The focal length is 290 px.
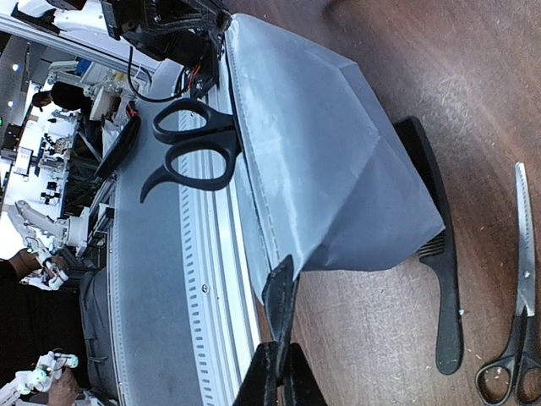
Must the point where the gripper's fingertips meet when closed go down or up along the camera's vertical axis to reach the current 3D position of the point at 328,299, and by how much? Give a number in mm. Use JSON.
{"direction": "down", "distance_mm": 24}

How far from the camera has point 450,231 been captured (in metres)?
0.16

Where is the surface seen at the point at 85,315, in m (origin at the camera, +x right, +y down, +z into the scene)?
(-0.627, 0.379, 0.759)

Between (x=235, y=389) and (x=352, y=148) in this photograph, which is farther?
(x=235, y=389)

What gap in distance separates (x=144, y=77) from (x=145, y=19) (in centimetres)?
58.4

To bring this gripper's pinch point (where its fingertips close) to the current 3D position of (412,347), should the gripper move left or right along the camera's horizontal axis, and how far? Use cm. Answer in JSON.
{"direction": "right", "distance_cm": 9.3}

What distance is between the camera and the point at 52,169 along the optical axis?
264.4cm

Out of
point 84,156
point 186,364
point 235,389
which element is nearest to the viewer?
point 235,389

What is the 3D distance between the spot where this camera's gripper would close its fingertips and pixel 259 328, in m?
0.19

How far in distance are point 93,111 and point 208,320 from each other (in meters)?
0.76

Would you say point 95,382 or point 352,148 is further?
point 95,382

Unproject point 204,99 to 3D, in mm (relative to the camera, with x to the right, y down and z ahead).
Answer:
(-112, -164, 435)

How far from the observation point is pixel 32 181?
8.094ft

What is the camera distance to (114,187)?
2.422 ft

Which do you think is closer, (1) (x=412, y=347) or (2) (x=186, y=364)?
(1) (x=412, y=347)

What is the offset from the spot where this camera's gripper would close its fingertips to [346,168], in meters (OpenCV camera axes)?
(0.025, -0.067, 0.014)

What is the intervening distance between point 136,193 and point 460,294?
23.71 inches

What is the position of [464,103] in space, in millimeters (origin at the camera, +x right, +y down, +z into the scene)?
(136, -70, 166)

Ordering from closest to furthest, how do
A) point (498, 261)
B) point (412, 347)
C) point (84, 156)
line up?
point (498, 261) → point (412, 347) → point (84, 156)

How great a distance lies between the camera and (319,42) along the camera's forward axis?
0.28 metres

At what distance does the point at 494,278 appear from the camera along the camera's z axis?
0.450ft

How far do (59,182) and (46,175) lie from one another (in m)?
0.18

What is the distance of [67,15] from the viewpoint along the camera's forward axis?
0.34 m

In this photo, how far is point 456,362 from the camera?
0.14 m

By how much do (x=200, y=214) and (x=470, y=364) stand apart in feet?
1.10

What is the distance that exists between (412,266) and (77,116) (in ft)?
12.60

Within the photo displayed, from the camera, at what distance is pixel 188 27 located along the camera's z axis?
0.678 ft
